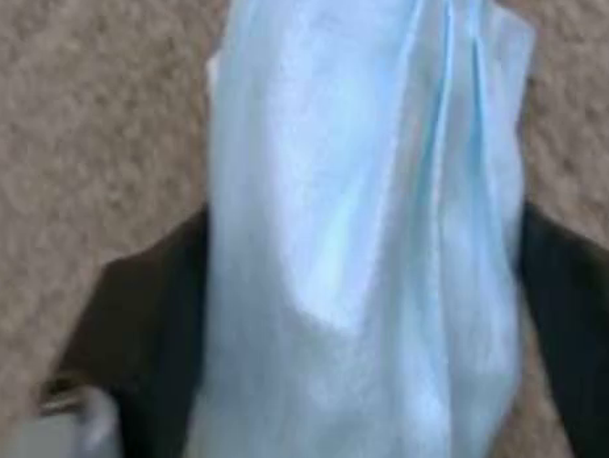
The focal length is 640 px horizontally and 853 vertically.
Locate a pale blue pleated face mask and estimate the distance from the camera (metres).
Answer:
(357, 298), 0.096 metres

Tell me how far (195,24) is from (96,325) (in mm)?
56

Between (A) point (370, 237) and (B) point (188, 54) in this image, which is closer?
(A) point (370, 237)

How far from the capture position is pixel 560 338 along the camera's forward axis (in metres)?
0.104

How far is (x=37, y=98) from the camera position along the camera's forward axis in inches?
4.75

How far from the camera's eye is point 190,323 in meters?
0.101

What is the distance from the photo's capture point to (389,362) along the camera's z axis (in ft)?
0.325

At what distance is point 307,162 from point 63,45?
54 millimetres

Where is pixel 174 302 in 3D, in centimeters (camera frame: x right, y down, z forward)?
(-1.9, 0.8, 9.3)

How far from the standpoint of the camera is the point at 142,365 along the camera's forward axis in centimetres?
7.9

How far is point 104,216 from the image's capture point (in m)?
0.121

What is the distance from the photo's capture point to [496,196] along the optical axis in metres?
0.112

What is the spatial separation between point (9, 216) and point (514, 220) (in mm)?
92

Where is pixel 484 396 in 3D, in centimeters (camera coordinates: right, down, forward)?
(3.1, 2.2, 10.8)

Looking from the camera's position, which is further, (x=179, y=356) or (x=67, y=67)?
(x=67, y=67)

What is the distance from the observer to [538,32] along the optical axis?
0.134 meters
